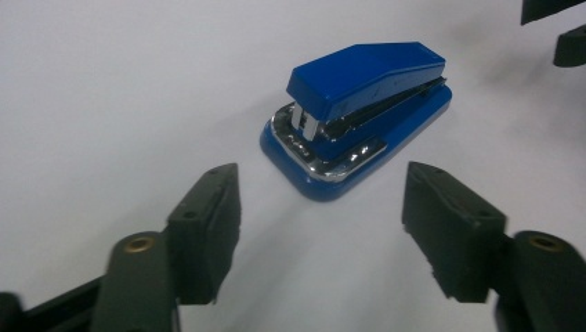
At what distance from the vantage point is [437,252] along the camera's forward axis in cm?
8.1

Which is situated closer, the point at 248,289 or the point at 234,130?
the point at 248,289

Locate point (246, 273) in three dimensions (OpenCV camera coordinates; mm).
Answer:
(-20, 47, 131)

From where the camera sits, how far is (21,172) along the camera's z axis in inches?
5.66

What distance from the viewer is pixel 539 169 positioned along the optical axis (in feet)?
0.622

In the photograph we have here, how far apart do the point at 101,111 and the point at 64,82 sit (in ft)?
0.116

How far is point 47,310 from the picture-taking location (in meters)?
0.056

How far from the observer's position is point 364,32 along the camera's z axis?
0.838 feet

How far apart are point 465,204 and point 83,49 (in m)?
0.237

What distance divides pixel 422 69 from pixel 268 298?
0.458 feet

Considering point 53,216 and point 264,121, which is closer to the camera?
point 53,216

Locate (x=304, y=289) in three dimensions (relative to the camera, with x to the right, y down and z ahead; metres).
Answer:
(0.005, 0.054, 0.130)

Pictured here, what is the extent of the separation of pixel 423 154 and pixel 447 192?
4.45 inches

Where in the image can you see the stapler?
[360, 112]

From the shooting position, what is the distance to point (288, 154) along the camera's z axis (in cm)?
15.6

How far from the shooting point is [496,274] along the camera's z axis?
0.069 meters

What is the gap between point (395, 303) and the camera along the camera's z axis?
0.430ft

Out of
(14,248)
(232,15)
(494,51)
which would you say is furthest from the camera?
(494,51)
